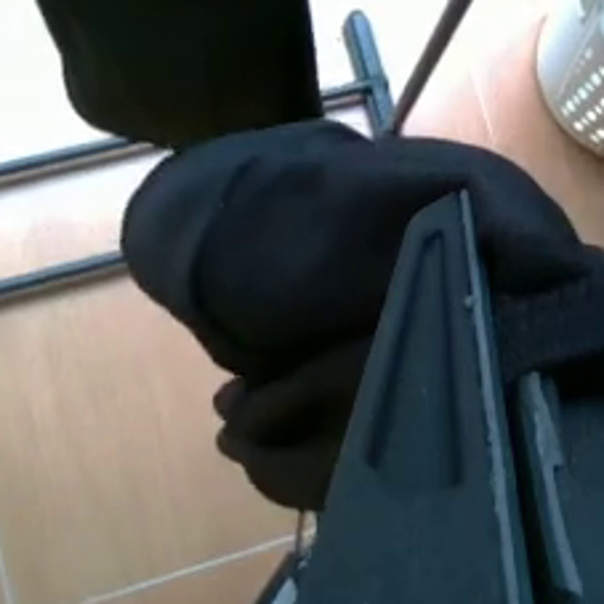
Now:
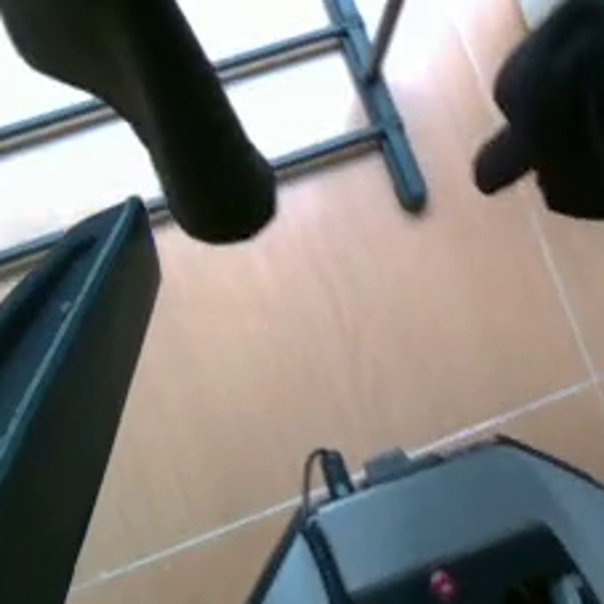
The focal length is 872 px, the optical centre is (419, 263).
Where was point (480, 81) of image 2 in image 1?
[493, 148]
